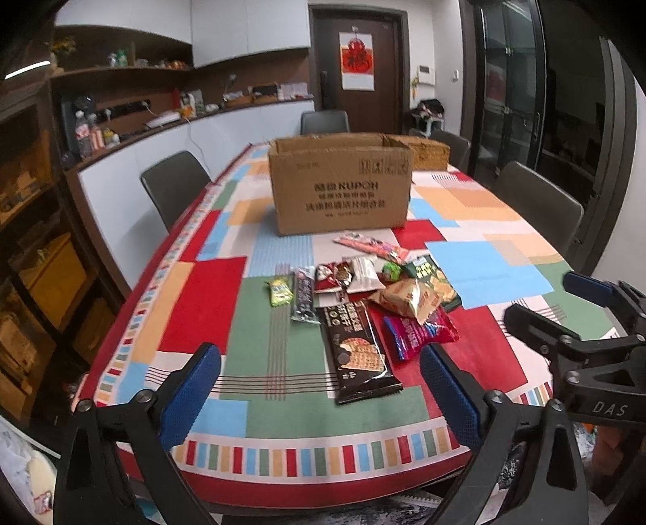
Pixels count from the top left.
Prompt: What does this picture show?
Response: It shows robot grippers at a table with a patchwork-patterned cloth, where assorted packaged snacks lie in front of a cardboard box.

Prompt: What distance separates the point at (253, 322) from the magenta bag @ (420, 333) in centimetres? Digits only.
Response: 19.1

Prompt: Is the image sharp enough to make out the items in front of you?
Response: Yes, the image is mostly sharp and evenly lit, so the items are easy to make out.

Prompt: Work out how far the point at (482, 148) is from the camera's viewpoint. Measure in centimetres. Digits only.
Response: 155.0

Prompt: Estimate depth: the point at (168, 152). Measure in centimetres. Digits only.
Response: 112.3

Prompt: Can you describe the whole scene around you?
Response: I'm at a table covered with a colorful patchwork cloth, with a pile of packaged snacks and a cardboard box on it. Dark chairs stand around the table, and black gripper arms with blue pads reach in from the bottom and right. Behind it are a white counter with cluttered shelves, a dark door with a red decoration, and a glass-fronted cabinet.

